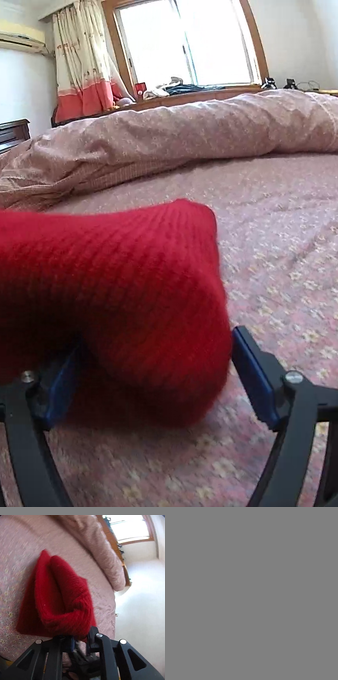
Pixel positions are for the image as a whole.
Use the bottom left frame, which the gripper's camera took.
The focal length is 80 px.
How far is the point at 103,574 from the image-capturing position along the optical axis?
679 millimetres

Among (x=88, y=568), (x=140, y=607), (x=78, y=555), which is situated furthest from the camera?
(x=140, y=607)

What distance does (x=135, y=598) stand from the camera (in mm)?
1703

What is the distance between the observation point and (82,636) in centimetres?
7.5

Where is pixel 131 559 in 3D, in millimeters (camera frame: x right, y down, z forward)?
(1832, -1443, 2230)

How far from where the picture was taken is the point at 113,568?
0.629 meters

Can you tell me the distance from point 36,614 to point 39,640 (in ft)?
0.299

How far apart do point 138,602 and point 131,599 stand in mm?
234

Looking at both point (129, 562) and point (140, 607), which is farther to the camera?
point (129, 562)

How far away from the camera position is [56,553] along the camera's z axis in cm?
23.6

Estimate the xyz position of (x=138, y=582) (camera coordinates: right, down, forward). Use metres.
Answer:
(1.638, -0.453, 1.818)

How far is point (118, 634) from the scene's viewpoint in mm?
1558

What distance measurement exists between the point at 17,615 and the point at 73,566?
273 mm

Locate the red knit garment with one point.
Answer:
(58,596)

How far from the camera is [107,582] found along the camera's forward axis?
75.0 centimetres

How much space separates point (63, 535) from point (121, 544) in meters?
2.633

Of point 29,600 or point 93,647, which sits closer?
point 93,647

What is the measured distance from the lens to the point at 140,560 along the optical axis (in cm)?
209.6
